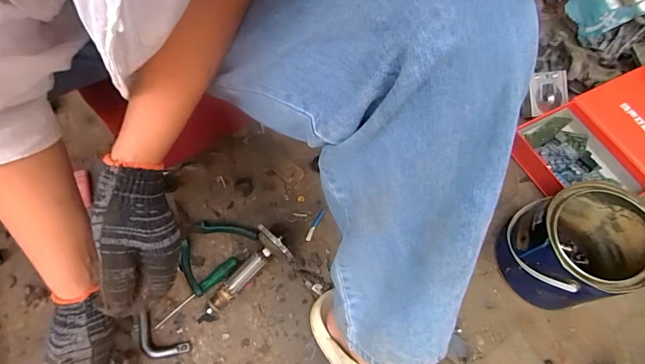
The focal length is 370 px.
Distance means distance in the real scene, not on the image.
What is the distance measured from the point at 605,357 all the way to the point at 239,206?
60.3 centimetres

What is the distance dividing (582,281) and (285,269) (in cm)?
40.8

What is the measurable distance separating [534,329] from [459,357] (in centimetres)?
12.8

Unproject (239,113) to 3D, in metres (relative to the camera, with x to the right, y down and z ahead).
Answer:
(-0.168, -0.138, 0.735)

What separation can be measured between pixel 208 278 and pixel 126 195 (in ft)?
0.993

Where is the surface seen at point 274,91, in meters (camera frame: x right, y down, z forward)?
(-0.043, -0.080, 0.323)

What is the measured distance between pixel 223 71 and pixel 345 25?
0.492 ft

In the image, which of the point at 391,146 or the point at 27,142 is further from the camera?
the point at 27,142

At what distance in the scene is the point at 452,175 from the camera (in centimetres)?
26.9

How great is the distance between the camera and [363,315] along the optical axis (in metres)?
0.423

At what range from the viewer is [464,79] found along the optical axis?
219 millimetres

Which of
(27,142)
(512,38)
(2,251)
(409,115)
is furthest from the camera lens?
(2,251)

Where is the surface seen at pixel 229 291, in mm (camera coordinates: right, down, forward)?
(-139, 162, 551)

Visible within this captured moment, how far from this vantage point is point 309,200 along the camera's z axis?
0.663 m

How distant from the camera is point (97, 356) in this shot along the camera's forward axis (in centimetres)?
36.5

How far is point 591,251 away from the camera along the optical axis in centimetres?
58.8

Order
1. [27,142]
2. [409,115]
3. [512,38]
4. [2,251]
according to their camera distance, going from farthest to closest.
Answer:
[2,251], [27,142], [409,115], [512,38]

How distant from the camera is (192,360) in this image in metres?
0.523

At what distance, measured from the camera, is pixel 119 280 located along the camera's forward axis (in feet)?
0.979

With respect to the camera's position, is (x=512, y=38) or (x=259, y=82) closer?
(x=512, y=38)

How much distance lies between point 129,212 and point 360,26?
0.229m

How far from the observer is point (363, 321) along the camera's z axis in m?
0.425

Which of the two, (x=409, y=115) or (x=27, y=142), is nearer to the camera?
(x=409, y=115)
